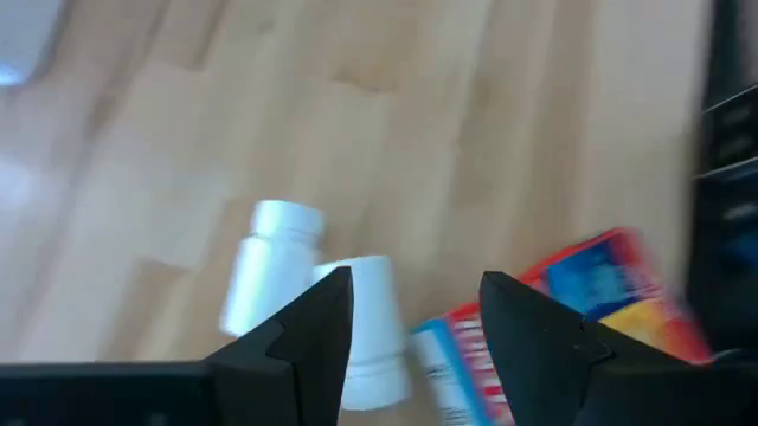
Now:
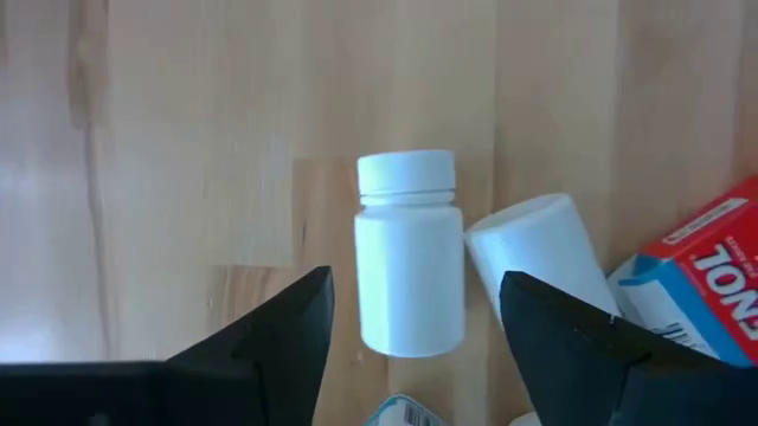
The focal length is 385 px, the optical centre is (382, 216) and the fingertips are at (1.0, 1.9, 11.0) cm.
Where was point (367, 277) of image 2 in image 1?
[246, 282]
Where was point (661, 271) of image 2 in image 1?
[435, 323]
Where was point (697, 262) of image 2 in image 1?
[457, 322]
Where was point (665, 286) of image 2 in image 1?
[435, 335]
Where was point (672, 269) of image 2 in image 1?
[441, 323]
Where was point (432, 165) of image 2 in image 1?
[310, 216]
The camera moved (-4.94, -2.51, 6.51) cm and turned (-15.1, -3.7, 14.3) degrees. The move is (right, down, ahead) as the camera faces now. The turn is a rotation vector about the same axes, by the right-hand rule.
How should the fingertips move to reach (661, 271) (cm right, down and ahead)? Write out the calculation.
Match in image 1: (435, 323)
Lens distortion: small
Without the rotation = (435, 323) rotated by (15.1, 3.7, -14.3) degrees = (470, 202)
Parallax in x = 470 - 661 = -191 px
Pixels from centre = 470 - 382 = 88 px
Depth = (focal length · move right - pixels from centre · move ahead) / parallax = (385 · (-4.94) - 88 · 6.51) / (-191) = (-1901.9 - 572.88) / (-191) = -2474.78 / (-191) = 13.0 cm
Right of the camera ≈ 9.6 cm
Down from the camera ≈ 1.9 cm
From the fingertips = (right, down, depth) - fingertips = (9.6, 1.9, 13.0) - (1.0, 1.9, 11.0) = (8.6, 0.0, 2.0) cm
Between the fingers? no
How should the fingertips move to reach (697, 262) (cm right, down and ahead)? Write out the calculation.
Match in image 1: (457, 322)
Lens distortion: small
Without the rotation = (457, 322) rotated by (15.1, 3.7, -14.3) degrees = (492, 195)
Parallax in x = 492 - 697 = -205 px
Pixels from centre = 492 - 382 = 110 px
Depth = (focal length · move right - pixels from centre · move ahead) / parallax = (385 · (-4.94) - 110 · 6.51) / (-205) = (-1901.9 - 716.1) / (-205) = -2618 / (-205) = 12.8 cm
Right of the camera = (x - centre x) · depth / focal length = (697 - 382) · 12.8 / 385 = 10.5 cm
Down from the camera = (y - centre y) · depth / focal length = (262 - 216) · 12.8 / 385 = 1.5 cm
From the fingertips = (right, down, depth) - fingertips = (10.5, 1.5, 12.8) - (1.0, 1.9, 11.0) = (9.5, -0.4, 1.8) cm
Between the fingers? no
